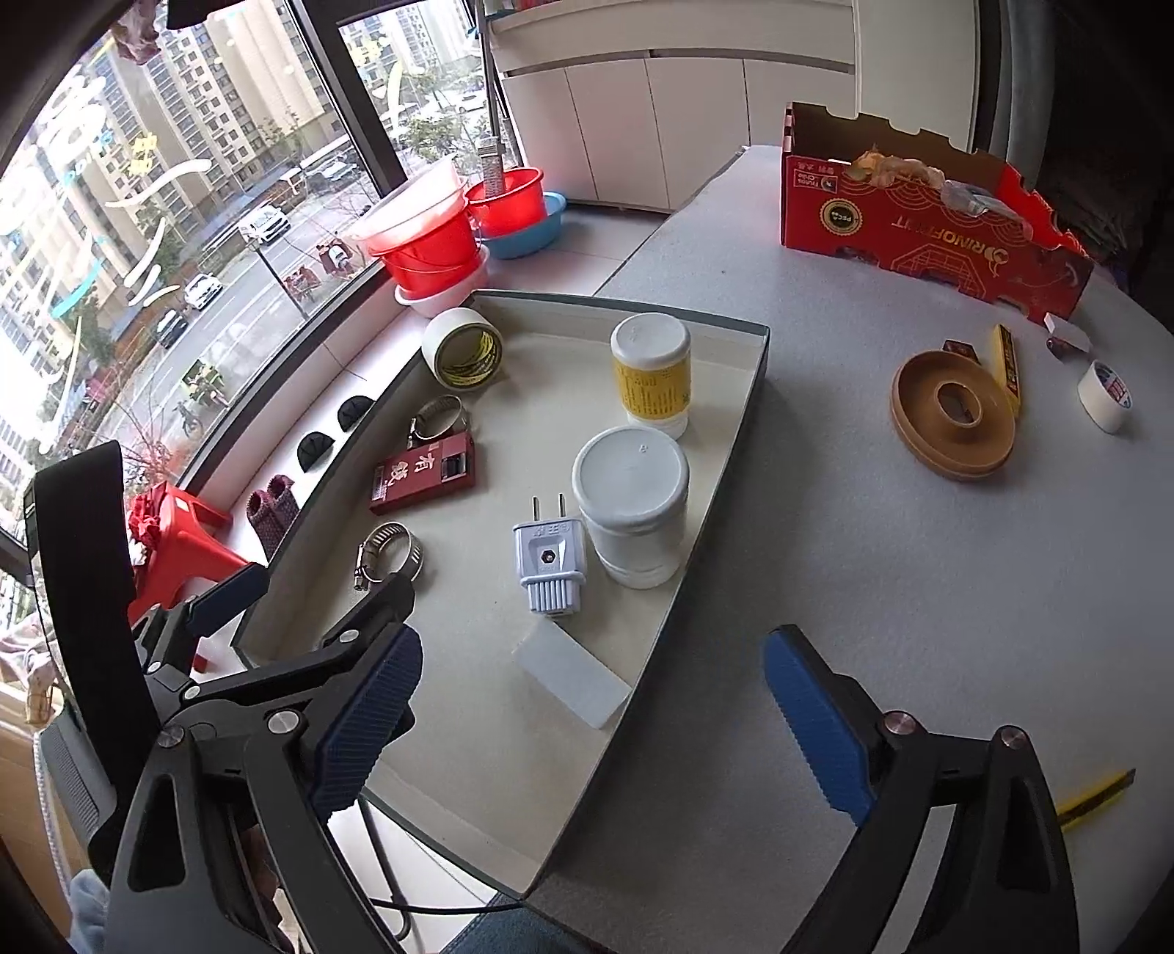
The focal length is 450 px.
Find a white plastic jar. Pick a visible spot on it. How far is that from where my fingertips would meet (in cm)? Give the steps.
Where the fingertips would meet: at (596, 627), depth ~ 12.9 cm
White plastic jar: at (629, 475), depth ~ 14.7 cm
Ahead = object depth - fingertip depth = 14.7 - 12.9 = 1.8 cm
Right of the fingertips ~ 1.1 cm
Down from the fingertips ~ -4.5 cm
Straight-line distance = sqrt(ahead**2 + right**2 + down**2) = sqrt(1.8**2 + 1.1**2 + (-4.5)**2) = 5.0 cm
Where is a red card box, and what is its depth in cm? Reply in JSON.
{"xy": [438, 468], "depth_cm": 24.1}
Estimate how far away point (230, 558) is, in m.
0.881
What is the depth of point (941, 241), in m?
0.229
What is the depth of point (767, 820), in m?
0.142
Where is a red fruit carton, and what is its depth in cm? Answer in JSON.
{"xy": [902, 230], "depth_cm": 24.1}
